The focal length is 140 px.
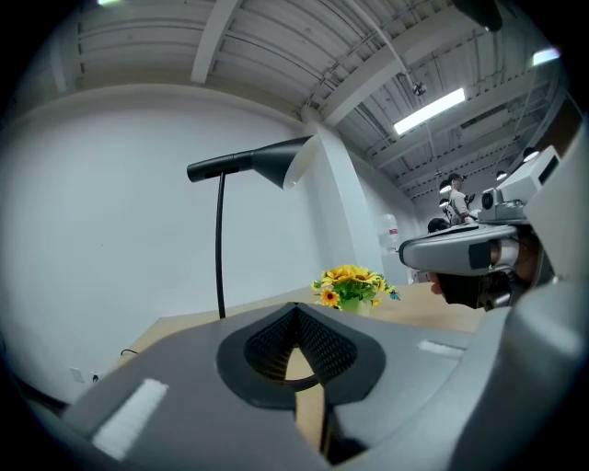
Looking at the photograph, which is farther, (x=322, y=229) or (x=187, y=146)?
(x=322, y=229)

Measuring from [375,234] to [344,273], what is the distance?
51.30 inches

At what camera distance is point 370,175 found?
262.3cm

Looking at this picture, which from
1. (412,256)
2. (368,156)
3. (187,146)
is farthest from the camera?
(368,156)

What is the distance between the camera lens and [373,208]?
224.8 centimetres

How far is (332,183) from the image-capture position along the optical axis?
1227 mm

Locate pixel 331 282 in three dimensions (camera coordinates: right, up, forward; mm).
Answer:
(91, -118, 317)

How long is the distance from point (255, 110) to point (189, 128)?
0.77 meters

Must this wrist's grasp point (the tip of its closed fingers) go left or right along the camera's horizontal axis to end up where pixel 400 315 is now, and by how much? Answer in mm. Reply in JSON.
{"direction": "right", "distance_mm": 282}

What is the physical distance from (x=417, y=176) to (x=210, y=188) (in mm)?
5053

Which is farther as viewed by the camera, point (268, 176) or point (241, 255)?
point (241, 255)

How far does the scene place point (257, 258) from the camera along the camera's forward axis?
0.89 metres

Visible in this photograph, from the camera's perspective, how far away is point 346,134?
2155 millimetres

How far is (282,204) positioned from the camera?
109.8cm

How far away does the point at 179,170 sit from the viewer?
2.276 ft

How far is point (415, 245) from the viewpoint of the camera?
3.68 inches

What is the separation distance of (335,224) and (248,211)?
2.460 ft

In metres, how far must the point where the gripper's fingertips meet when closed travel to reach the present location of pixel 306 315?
0.02

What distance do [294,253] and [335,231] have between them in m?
0.45

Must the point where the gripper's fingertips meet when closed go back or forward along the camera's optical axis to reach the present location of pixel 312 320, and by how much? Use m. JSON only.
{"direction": "back", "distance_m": 0.027}

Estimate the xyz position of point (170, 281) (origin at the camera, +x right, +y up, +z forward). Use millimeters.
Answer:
(-654, -255, 573)

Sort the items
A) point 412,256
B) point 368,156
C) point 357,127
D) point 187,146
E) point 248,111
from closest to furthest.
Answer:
point 412,256
point 187,146
point 248,111
point 357,127
point 368,156

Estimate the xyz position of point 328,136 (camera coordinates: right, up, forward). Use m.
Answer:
(0.402, 1.151, 1.415)

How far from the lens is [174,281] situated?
586 mm

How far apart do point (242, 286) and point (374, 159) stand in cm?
356.9

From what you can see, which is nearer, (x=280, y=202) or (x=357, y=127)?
(x=280, y=202)

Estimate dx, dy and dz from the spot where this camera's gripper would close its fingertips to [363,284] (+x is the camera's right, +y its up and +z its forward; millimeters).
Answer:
(155, -65, 184)
